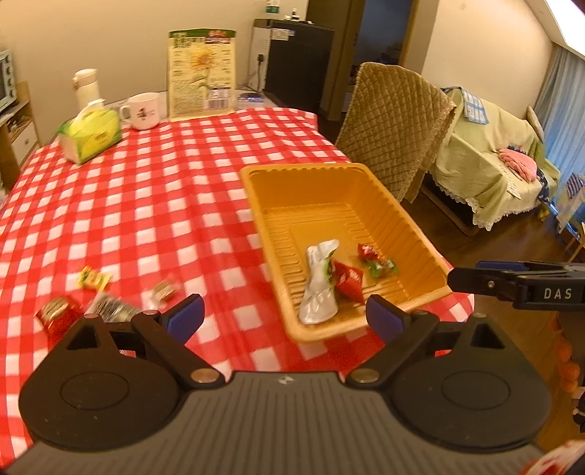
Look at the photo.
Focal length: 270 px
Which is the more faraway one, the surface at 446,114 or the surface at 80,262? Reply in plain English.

The surface at 446,114 lies farther out.

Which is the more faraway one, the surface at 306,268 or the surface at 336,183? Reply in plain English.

The surface at 336,183 lies farther out.

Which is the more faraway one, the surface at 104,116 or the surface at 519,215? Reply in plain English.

The surface at 519,215 lies farther out.

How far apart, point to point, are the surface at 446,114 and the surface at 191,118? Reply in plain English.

Somewhere around 0.777 meters.

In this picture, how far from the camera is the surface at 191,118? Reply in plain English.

The surface at 191,118 sits about 0.676 meters away.

